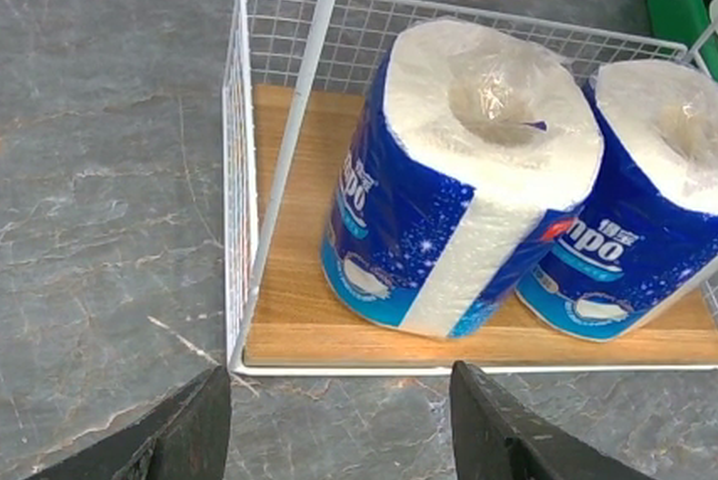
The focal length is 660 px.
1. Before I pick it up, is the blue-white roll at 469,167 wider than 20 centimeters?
No.
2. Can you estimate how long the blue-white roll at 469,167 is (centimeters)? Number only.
14.4
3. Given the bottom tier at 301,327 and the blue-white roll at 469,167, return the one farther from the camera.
bottom tier
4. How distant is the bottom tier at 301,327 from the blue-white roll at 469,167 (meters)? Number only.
0.123
